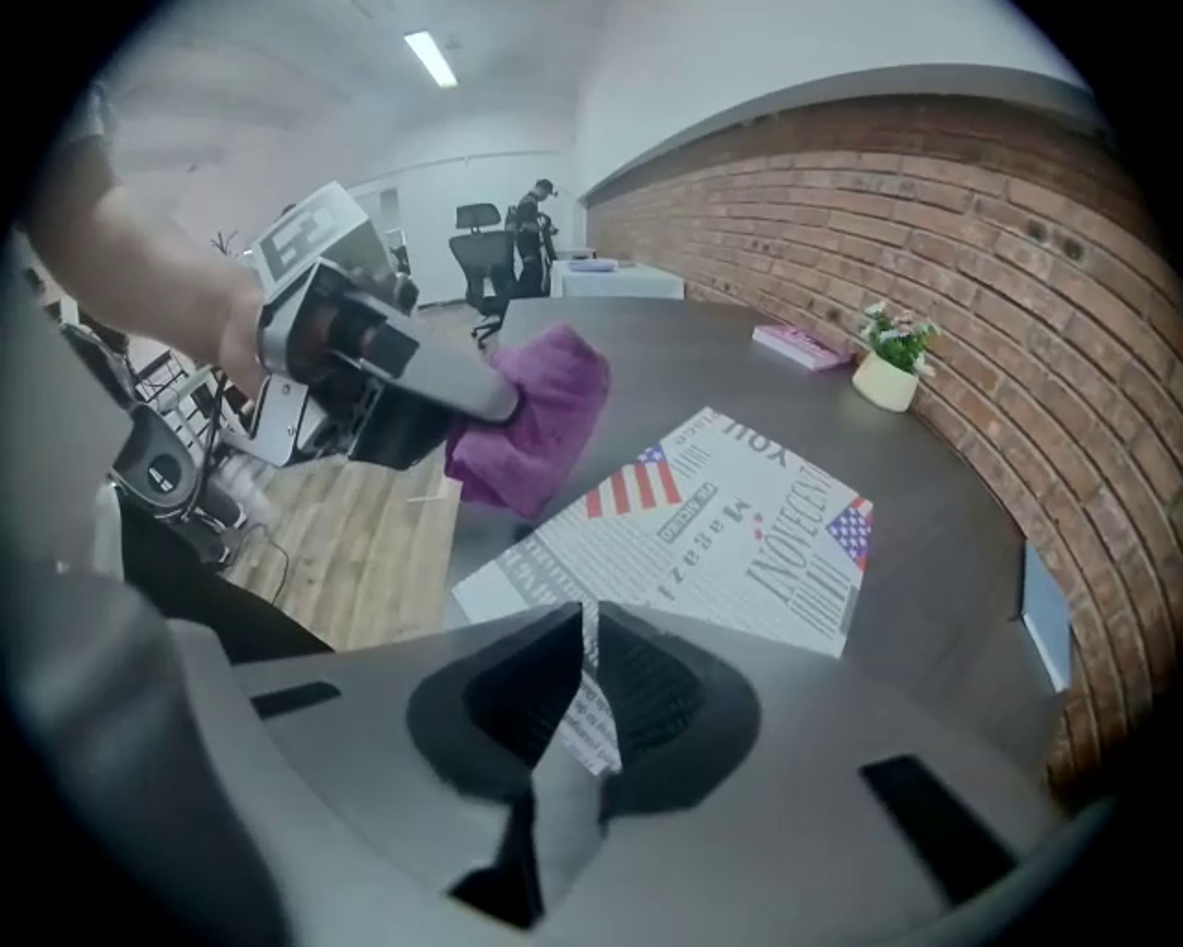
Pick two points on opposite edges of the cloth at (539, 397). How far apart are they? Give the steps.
Real size ≈ 10.8 cm
Edges: (485, 504), (574, 330)
Size in pixels = √((574 − 485)² + (504 − 330)²) = 195 px
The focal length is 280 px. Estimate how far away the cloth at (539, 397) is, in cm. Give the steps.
Distance = focal length × real size / size in pixels = 280 × 10.8 / 195 = 15.5 cm
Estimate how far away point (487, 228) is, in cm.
157.9
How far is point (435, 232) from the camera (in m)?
2.668
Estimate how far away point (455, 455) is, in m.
0.132
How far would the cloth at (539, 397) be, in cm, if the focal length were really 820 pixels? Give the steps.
Distance = focal length × real size / size in pixels = 820 × 10.8 / 195 = 45.4 cm
